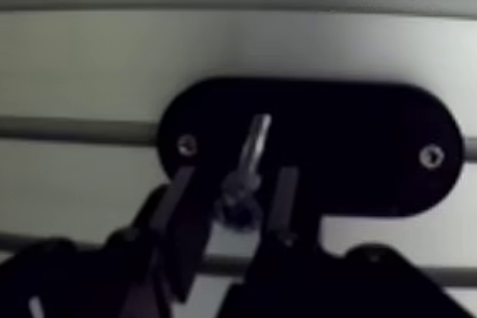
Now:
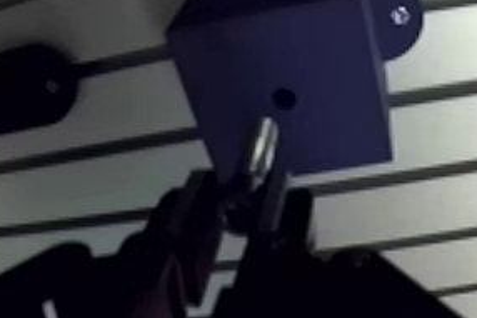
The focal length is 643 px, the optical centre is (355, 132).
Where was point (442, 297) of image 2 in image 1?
out of view
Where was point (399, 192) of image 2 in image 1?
out of view
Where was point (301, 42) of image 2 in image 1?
out of view
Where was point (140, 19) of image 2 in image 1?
out of view
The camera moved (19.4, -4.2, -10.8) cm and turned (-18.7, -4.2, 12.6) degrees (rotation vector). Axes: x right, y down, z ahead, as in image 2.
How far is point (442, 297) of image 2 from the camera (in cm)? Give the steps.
In image 1: out of view, so can't triangulate
Estimated depth ≈ 41.2 cm
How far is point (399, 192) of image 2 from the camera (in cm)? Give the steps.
In image 1: out of view, so can't triangulate
Estimated depth ≈ 36.1 cm
